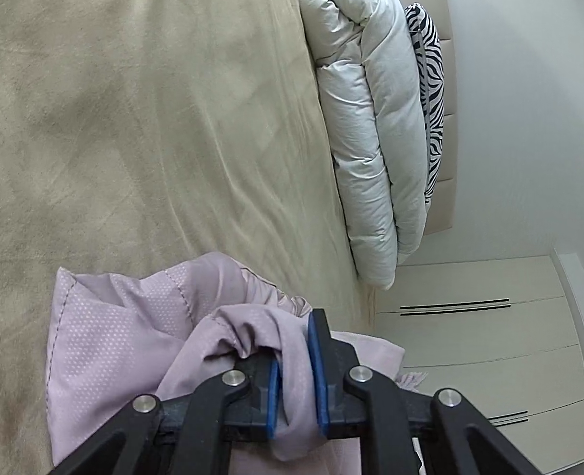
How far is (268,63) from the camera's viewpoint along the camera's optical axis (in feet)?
0.962

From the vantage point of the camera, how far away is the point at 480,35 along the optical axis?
1065mm

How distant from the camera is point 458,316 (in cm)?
194.9

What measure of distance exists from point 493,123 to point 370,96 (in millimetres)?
1373

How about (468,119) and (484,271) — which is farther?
(484,271)

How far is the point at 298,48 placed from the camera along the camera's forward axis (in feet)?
1.409

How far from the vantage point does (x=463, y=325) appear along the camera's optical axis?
1.880m

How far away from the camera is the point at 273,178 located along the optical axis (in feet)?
1.008

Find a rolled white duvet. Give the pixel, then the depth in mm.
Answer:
[365, 111], 621 mm

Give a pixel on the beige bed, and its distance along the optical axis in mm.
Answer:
[97, 101], 94 mm

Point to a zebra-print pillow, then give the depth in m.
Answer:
[429, 67], 0.555 m

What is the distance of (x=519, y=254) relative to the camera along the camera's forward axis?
205.4 centimetres

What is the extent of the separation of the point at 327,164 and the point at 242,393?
21.19 inches

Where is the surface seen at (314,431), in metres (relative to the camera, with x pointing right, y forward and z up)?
(0.007, 0.075, -0.059)

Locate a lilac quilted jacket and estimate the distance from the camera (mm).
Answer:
(115,341), 79 mm

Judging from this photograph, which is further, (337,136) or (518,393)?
(518,393)

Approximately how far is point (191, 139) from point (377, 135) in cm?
59.8

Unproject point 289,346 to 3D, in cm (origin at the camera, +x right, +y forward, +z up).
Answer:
(-0.1, 9.1, -3.5)

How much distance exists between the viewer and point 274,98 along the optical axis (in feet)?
1.032

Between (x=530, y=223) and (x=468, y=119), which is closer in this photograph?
(x=468, y=119)

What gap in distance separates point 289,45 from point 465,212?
1.991 metres
